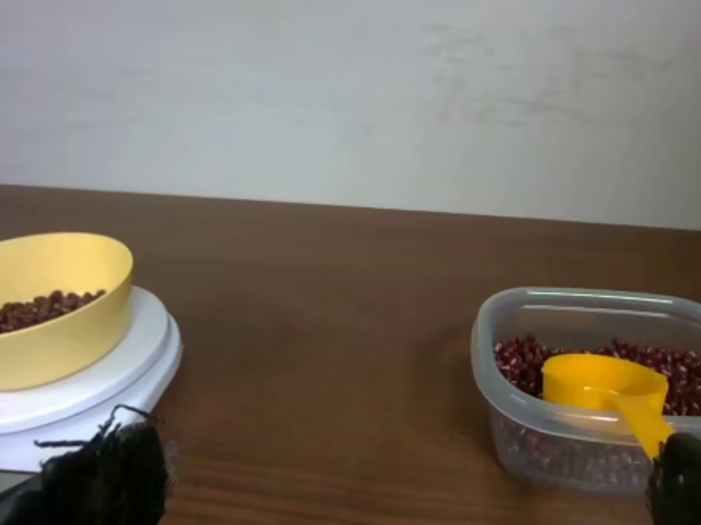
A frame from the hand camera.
sideways move needed to align with the bowl at <22, 355>?
(1) right: 205 mm
(2) left: 205 mm
(2) left: 205 mm

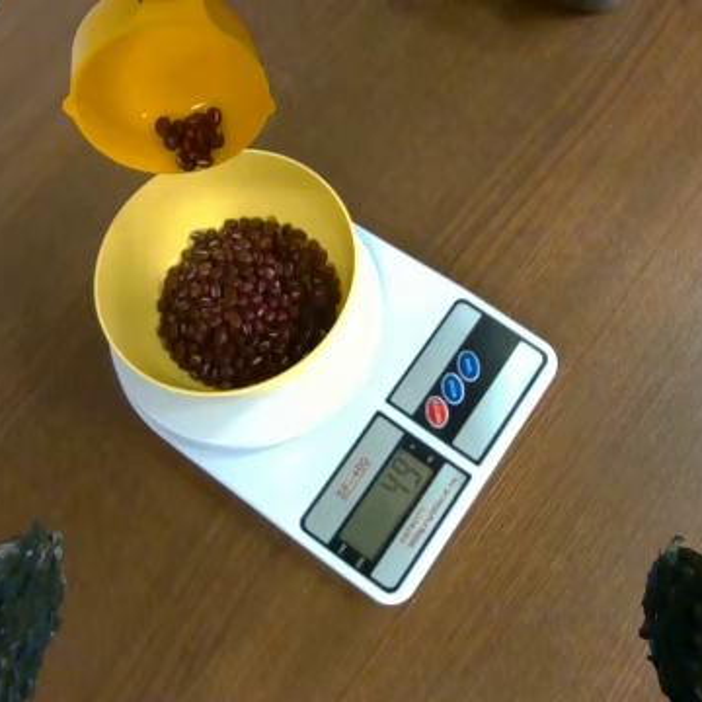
sideways move needed to align with the scale at <404, 273>?
(1) right: 22 mm
(2) left: 22 mm
(1) right: 22 mm

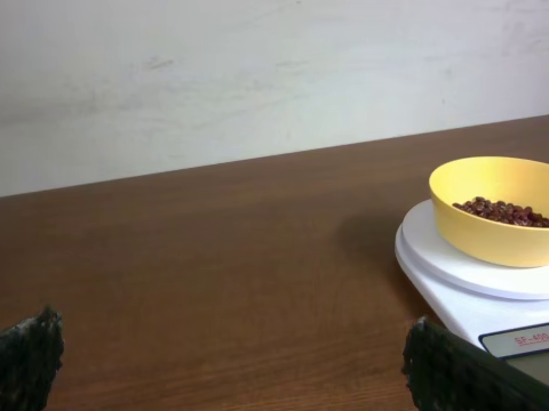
sideways move needed to align with the bowl at <514, 233>?
(1) right: 193 mm
(2) left: 193 mm
(1) right: 193 mm

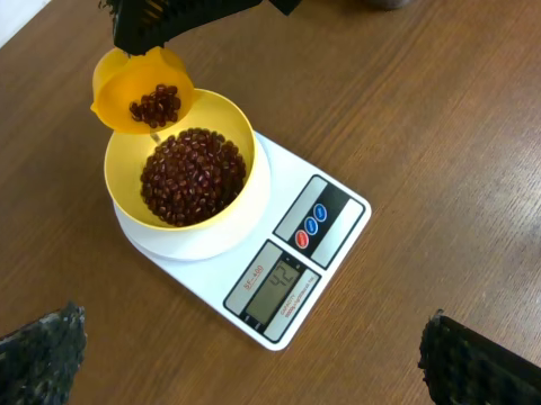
sideways move needed to align with the round pale-yellow plastic bowl at <193, 174>?
(1) right: 55 mm
(2) left: 55 mm
(2) left: 55 mm

